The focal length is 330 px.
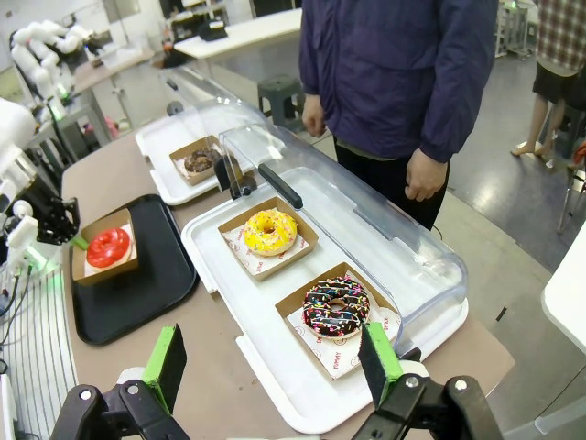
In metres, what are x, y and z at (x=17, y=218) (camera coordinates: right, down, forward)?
(-0.452, -0.013, 0.409)

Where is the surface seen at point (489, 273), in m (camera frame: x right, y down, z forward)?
(0.902, 0.216, 1.335)

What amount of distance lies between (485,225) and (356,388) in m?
1.487

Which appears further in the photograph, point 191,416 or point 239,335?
point 239,335

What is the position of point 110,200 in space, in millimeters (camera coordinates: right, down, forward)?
(-479, -69, 776)

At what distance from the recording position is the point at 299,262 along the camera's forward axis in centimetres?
54.9

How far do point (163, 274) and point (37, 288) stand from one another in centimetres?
59.3

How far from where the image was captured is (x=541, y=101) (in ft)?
5.258

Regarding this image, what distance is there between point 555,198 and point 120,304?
7.273 feet

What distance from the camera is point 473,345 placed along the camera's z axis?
40.5 centimetres

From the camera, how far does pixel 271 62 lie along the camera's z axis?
3528 mm

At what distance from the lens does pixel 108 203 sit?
2.525ft

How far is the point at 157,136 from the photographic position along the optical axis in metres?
0.966

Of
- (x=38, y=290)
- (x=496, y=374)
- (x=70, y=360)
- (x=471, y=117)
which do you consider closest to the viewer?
(x=496, y=374)

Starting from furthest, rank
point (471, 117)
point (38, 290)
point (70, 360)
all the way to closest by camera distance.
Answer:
point (38, 290) > point (70, 360) > point (471, 117)

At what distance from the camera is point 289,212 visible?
0.599 m

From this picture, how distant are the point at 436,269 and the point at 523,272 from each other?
4.459 ft

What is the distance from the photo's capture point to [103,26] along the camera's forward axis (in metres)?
3.085

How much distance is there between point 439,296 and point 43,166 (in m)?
2.779

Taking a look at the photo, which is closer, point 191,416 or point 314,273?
point 191,416

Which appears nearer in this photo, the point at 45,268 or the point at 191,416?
the point at 191,416

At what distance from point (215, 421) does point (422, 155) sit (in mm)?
532

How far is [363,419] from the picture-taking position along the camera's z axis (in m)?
0.361
